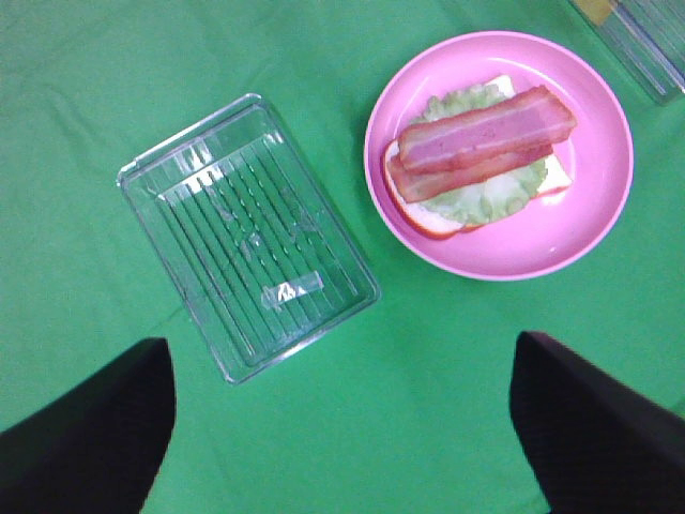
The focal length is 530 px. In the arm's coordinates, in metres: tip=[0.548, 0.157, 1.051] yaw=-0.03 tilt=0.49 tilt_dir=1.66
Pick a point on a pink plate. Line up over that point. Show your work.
Pink plate: pixel (529, 245)
Spot straight below the gripper: (355, 320)
Gap right in the picture ≈ 0.141 m
Gap up in the picture ≈ 0.062 m
Picture right, in the arm's axes = (cos(yaw), sin(yaw)) = (cos(-0.03), sin(-0.03)) = (1.000, -0.030)
Picture up, in the arm's axes = (-sin(yaw), cos(yaw)) = (0.030, 1.000)
Move = gap right * picture right + gap up * picture up = 0.141 * (1.000, -0.030) + 0.062 * (0.030, 1.000) = (0.143, 0.058) m
Target = tip + move = (0.548, 0.157) + (0.143, 0.058) = (0.691, 0.215) m
Distance to move = sqrt(0.143^2 + 0.058^2) = 0.154 m
Already lined up (within 0.02 m)? 0.154 >= 0.02, so no
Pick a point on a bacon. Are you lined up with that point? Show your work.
Bacon: pixel (531, 120)
Spot straight below the gripper: (355, 320)
Gap right in the picture ≈ 0.136 m
Gap up in the picture ≈ 0.158 m
Picture right, in the arm's axes = (cos(yaw), sin(yaw)) = (cos(-0.03), sin(-0.03)) = (1.000, -0.030)
Picture up, in the arm's axes = (-sin(yaw), cos(yaw)) = (0.030, 1.000)
Move = gap right * picture right + gap up * picture up = 0.136 * (1.000, -0.030) + 0.158 * (0.030, 1.000) = (0.141, 0.154) m
Target = tip + move = (0.548, 0.157) + (0.141, 0.154) = (0.689, 0.311) m
Distance to move = sqrt(0.141^2 + 0.154^2) = 0.209 m
Lined up (within 0.02 m)? 0.209 >= 0.02, so no
